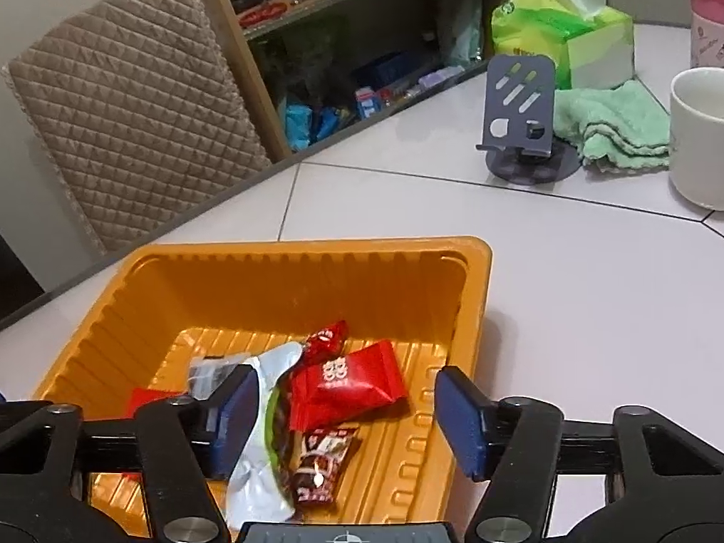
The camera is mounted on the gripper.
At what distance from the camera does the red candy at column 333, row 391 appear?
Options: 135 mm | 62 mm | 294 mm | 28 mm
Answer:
294 mm
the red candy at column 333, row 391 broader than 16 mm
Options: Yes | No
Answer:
Yes
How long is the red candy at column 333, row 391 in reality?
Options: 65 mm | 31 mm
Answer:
65 mm
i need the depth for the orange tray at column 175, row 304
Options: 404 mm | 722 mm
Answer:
404 mm
